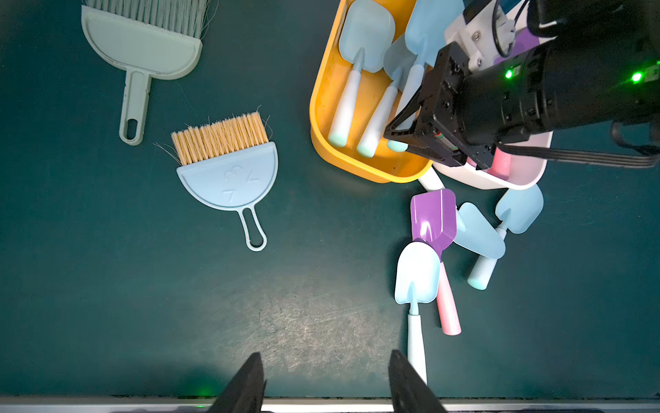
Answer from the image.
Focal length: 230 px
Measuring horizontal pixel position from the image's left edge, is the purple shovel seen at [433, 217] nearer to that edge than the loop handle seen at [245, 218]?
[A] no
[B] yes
[A] no
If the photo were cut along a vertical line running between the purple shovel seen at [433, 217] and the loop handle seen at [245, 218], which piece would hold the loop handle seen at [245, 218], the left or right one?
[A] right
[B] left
[B] left
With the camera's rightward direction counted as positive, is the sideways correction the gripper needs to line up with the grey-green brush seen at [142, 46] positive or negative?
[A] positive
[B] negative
[B] negative
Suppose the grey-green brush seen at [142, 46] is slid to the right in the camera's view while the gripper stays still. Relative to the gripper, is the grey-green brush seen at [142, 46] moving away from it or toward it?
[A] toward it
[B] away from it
[A] toward it
